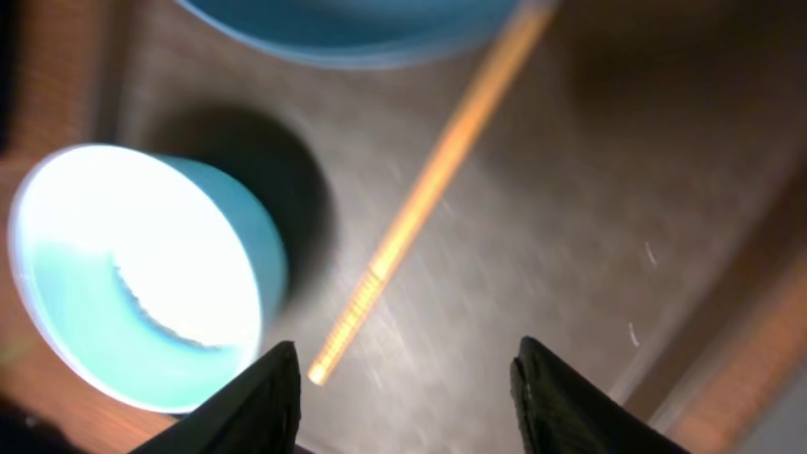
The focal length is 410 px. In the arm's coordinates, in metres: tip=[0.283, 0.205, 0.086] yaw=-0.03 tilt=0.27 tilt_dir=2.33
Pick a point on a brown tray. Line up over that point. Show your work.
Brown tray: at (581, 246)
Spot straight below the gripper: (441, 253)
Error right in the picture: about 0.060 m
Error up in the picture: about 0.007 m
Picture right, in the arm's axes = (cos(yaw), sin(yaw)) = (cos(-0.03), sin(-0.03)) = (1.000, -0.030)
Picture up, in the arm's axes = (-sin(yaw), cos(yaw)) = (0.030, 1.000)
Move = error right * picture right + error up * picture up = 0.060 * (1.000, -0.030) + 0.007 * (0.030, 1.000) = (0.060, 0.005) m
Goal = tip + move = (0.283, 0.205) + (0.060, 0.005) = (0.343, 0.210) m
Length of the move = sqrt(0.060^2 + 0.005^2) = 0.060 m
Lined up already (within 0.02 m)? 0.060 >= 0.02, so no
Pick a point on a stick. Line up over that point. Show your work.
Stick: at (502, 63)
Spot straight below the gripper: (441, 253)
Error right in the picture: about 0.023 m
Error up in the picture: about 0.080 m
Picture right, in the arm's axes = (cos(yaw), sin(yaw)) = (cos(-0.03), sin(-0.03)) = (1.000, -0.030)
Picture up, in the arm's axes = (-sin(yaw), cos(yaw)) = (0.030, 1.000)
Move = error right * picture right + error up * picture up = 0.023 * (1.000, -0.030) + 0.080 * (0.030, 1.000) = (0.025, 0.079) m
Goal = tip + move = (0.283, 0.205) + (0.025, 0.079) = (0.308, 0.284) m
Length of the move = sqrt(0.025^2 + 0.079^2) = 0.083 m
Lined up already (within 0.02 m)? 0.083 >= 0.02, so no
